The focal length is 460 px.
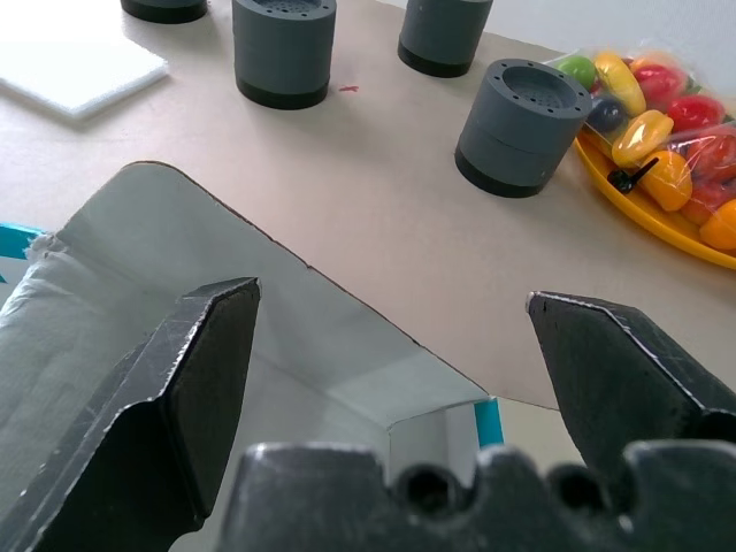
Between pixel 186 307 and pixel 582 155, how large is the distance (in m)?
0.379

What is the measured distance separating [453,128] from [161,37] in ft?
0.846

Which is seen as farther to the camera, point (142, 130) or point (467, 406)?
point (142, 130)

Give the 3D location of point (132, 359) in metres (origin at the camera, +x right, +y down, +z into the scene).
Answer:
(-0.033, 0.012, 0.064)

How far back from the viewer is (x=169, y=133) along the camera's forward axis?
11.93 inches

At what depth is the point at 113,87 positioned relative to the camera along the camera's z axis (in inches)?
12.28

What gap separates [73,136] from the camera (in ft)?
0.921

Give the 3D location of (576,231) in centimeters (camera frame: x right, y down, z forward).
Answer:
(15.3, -3.2, 32.5)

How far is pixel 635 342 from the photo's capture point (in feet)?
0.223

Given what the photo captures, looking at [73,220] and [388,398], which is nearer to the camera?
[73,220]

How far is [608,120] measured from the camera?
0.368 metres

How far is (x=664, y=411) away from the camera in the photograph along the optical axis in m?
0.062

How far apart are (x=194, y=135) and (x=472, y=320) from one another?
0.219m

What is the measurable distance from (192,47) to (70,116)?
0.134m

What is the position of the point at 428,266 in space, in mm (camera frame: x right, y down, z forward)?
(39, -6, 274)

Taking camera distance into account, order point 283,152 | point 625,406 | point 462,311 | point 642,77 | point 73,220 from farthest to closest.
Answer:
point 642,77 > point 283,152 > point 462,311 > point 73,220 > point 625,406

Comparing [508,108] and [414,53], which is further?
[414,53]

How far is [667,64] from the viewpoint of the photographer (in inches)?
15.80

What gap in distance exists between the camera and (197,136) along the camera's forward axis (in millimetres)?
308

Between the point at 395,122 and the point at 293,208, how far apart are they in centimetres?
13.9

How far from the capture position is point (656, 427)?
2.50 inches

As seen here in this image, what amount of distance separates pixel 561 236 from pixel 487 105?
0.105 meters

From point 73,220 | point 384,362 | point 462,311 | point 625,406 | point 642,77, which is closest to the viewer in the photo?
point 625,406
